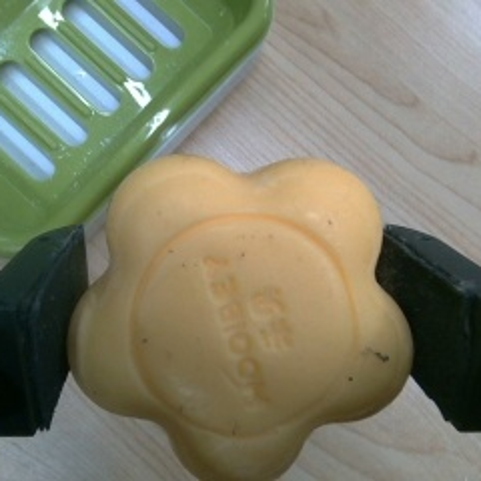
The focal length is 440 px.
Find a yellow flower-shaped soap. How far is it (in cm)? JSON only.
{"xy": [239, 343], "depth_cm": 6.6}
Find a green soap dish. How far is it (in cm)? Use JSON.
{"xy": [13, 97], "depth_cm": 16.0}
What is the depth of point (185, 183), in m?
0.07
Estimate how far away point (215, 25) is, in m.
0.17
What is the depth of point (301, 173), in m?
0.07
